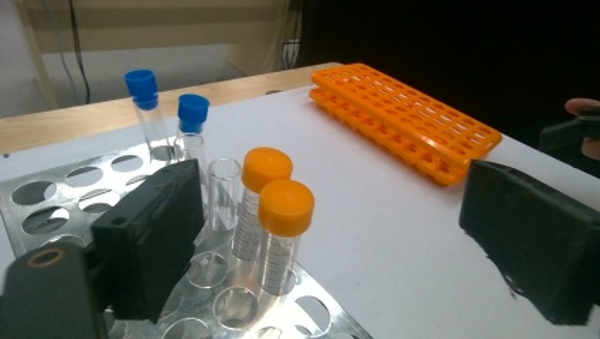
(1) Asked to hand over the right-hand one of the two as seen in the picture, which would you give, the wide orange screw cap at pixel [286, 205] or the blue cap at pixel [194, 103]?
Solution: the wide orange screw cap
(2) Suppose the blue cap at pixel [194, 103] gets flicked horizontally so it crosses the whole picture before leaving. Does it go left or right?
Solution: right
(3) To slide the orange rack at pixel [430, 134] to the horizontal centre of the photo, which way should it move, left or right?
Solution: left
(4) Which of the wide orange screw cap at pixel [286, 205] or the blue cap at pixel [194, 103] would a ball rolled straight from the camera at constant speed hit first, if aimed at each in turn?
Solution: the wide orange screw cap
